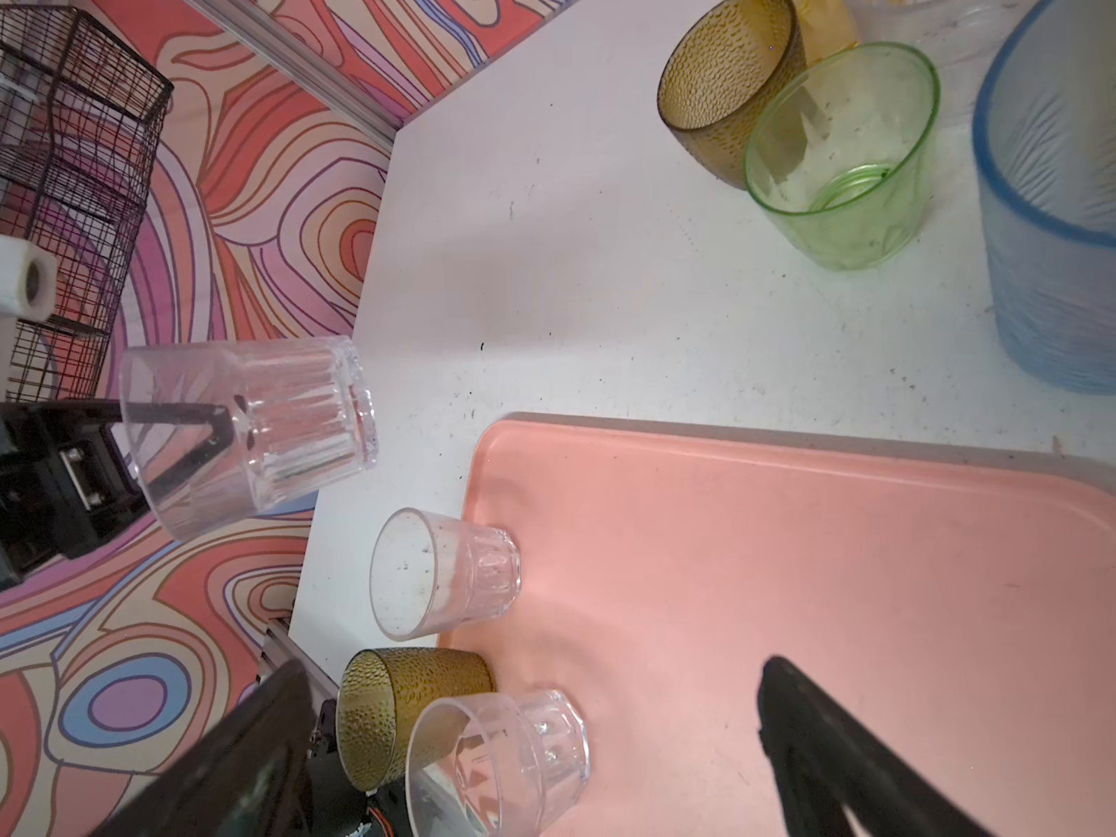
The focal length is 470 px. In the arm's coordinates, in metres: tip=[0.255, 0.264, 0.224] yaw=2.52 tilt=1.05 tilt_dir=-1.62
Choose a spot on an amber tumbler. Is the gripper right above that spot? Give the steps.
Amber tumbler: pixel (737, 56)
Going straight down, the gripper lands at: (800, 632)
Gap right in the image ≈ 0.036 m (measured in the arm's xy plane; from this camera angle, the point appears left of the landing spot)
Gap up in the image ≈ 0.300 m
Image right, in the arm's axes = (cos(yaw), sin(yaw)) = (cos(2.52), sin(2.52)) = (-0.813, 0.582)
Image up, in the arm's axes = (-sin(yaw), cos(yaw)) = (-0.582, -0.813)
Move = gap right × image right + gap up × image up = 0.036 × (-0.813, 0.582) + 0.300 × (-0.582, -0.813) = (-0.204, -0.223) m
Goal = tip + move = (0.255, 0.264) + (-0.204, -0.223) = (0.051, 0.041) m
Distance to move = √((-0.204)² + (-0.223)²) = 0.302 m
Lined up (within 0.02 m)? 0.302 ≥ 0.02, so no
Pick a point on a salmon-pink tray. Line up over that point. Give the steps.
Salmon-pink tray: pixel (974, 600)
Going straight down, the gripper lands at: (800, 632)
Gap right in the image ≈ 0.070 m
Gap up in the image ≈ 0.014 m
Image right, in the arm's axes = (cos(yaw), sin(yaw)) = (cos(2.52), sin(2.52)) = (-0.813, 0.582)
Image up, in the arm's axes = (-sin(yaw), cos(yaw)) = (-0.582, -0.813)
Move = gap right × image right + gap up × image up = 0.070 × (-0.813, 0.582) + 0.014 × (-0.582, -0.813) = (-0.065, 0.029) m
Goal = tip + move = (0.255, 0.264) + (-0.065, 0.029) = (0.190, 0.293) m
Distance to move = √((-0.065)² + 0.029²) = 0.071 m
Lined up to begin with (within 0.02 m)? 0.071 ≥ 0.02, so no
